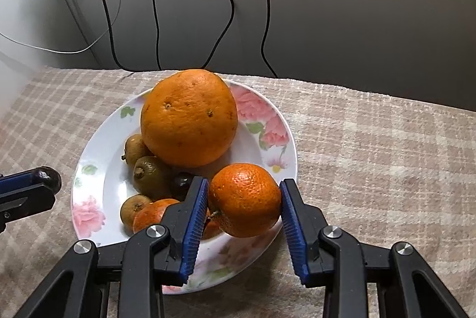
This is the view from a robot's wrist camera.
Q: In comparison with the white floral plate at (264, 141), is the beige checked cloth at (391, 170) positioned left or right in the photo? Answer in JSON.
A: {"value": "right"}
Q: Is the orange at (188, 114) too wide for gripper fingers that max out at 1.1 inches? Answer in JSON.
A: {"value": true}
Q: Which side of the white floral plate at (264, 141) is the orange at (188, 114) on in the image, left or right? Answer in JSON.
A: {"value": "left"}
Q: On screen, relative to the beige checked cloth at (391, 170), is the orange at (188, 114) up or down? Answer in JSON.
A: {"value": "up"}
